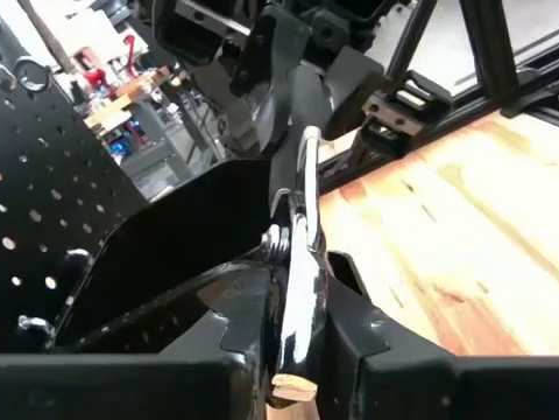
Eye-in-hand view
- The surface at (207, 184) nearer to the lens than the surface at (174, 156)?
[A] No [B] Yes
- B
- The surface at (59, 233) nearer to the lens than the surface at (219, 331)?
[A] No [B] Yes
- A
- The surface at (162, 86) nearer to the lens than the surface at (459, 337)?
[A] Yes [B] No
- B
- So how far away from us is the surface at (332, 226) in this picture?
[A] 20.8 in [B] 12.9 in [C] 8.0 in [D] 33.6 in
- A
- I'm wondering how far the surface at (59, 233) is from the surface at (219, 331).
[A] 29.1 in [B] 6.3 in [C] 62.4 in [D] 13.6 in
- B
